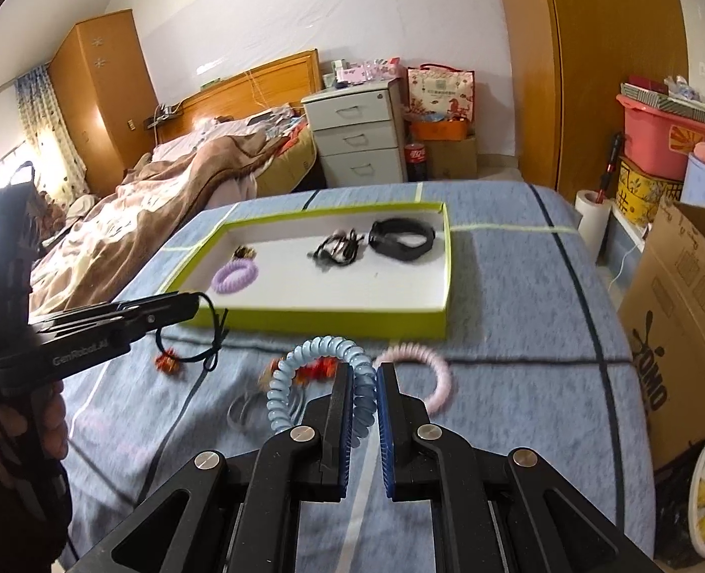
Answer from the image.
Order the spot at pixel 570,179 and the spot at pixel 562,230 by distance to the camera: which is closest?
The spot at pixel 562,230.
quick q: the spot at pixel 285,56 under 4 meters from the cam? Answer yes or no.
Yes.
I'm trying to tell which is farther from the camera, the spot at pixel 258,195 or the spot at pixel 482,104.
The spot at pixel 482,104.
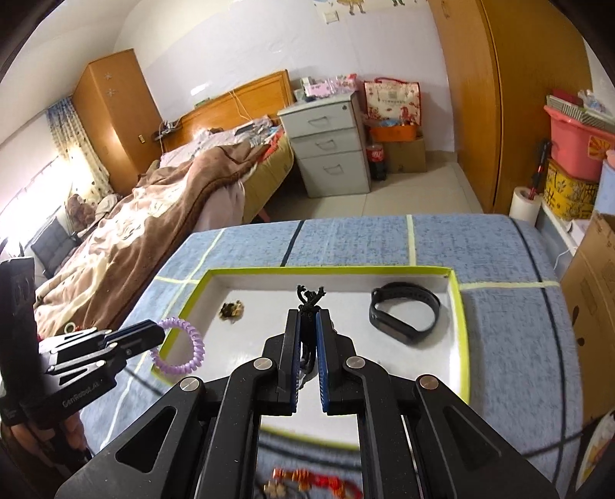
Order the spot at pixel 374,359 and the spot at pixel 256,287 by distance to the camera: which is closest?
The spot at pixel 374,359.
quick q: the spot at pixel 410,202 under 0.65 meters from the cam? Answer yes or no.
No.
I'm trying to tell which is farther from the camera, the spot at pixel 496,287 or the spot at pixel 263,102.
The spot at pixel 263,102.
